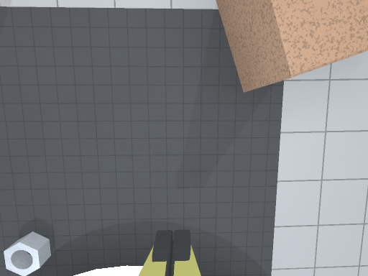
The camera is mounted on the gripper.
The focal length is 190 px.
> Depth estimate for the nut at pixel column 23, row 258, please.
11.7 centimetres from the camera.
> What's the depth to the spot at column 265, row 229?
Around 12.3 centimetres.
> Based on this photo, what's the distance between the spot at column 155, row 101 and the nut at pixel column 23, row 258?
I get 12.6 centimetres.
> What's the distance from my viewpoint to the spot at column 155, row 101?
Approximately 11.1 centimetres.
